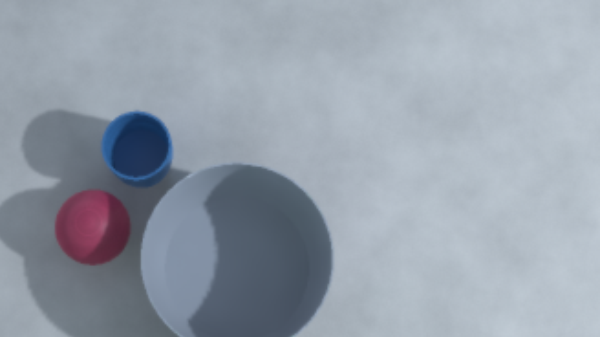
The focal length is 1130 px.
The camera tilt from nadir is 11 degrees.
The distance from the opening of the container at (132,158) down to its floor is 1.9 in.
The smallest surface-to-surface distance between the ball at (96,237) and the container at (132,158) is 0.5 in.
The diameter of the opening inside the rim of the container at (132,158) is 1.9 in.
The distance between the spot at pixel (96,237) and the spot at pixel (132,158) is 3.3 in.
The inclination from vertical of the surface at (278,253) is 90 degrees.
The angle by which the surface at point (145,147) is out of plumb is 90 degrees.
